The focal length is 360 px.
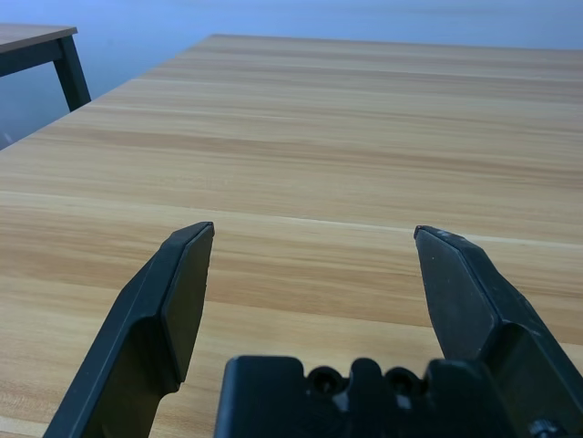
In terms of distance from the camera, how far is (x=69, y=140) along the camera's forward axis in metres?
0.383

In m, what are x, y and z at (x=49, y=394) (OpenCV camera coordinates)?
(-0.106, 0.076, 0.156)

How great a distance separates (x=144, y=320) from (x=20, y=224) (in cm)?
24.8

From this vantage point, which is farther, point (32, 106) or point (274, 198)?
point (32, 106)

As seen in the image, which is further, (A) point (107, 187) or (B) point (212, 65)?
(B) point (212, 65)

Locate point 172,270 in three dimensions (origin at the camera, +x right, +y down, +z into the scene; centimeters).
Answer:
(-2.9, 1.2, 8.7)

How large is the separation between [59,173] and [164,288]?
30.4cm

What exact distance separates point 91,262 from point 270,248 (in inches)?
4.47

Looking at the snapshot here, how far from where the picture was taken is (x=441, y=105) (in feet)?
1.633

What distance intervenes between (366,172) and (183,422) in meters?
0.253

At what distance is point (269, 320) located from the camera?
19.4 centimetres

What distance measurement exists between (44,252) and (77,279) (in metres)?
0.042

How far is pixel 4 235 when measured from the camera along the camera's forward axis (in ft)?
0.810

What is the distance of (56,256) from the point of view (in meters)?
0.231

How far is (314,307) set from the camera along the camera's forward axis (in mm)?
203

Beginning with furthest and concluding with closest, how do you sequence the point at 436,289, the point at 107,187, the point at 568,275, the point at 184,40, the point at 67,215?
1. the point at 184,40
2. the point at 107,187
3. the point at 67,215
4. the point at 568,275
5. the point at 436,289

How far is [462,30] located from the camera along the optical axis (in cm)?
90.8

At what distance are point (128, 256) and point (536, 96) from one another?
604 mm

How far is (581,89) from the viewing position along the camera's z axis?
566mm

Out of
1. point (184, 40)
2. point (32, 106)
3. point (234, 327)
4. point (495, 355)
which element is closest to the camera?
point (495, 355)

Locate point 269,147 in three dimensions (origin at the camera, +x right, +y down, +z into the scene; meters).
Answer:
(-0.023, -0.077, 0.375)

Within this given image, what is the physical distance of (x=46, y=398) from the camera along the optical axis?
6.10 inches

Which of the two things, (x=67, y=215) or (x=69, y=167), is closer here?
(x=67, y=215)
